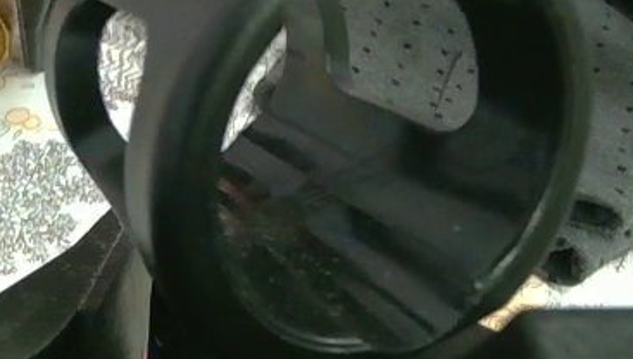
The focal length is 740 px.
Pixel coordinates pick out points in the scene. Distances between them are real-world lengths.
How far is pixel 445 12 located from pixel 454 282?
0.364 m

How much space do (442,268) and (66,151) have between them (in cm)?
26.3

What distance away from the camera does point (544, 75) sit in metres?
0.077

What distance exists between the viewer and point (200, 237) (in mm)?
68

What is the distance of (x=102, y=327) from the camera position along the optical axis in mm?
90

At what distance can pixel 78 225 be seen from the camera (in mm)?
293

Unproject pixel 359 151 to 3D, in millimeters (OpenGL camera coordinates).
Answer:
(5, 4, -99)

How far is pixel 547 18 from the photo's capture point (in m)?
0.072

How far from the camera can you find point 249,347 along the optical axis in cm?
7.4

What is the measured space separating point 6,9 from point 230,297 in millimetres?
277

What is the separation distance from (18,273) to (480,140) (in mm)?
232

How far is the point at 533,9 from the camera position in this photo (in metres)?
0.071

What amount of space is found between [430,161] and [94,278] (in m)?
0.045

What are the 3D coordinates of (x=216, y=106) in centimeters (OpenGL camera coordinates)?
(-0.9, 0.6, -6.4)

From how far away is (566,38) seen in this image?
74 millimetres

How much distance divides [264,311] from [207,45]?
0.028m

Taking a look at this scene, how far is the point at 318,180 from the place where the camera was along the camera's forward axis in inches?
3.97

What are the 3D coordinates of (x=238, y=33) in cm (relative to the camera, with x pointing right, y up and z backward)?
(-0.7, 1.3, -6.3)
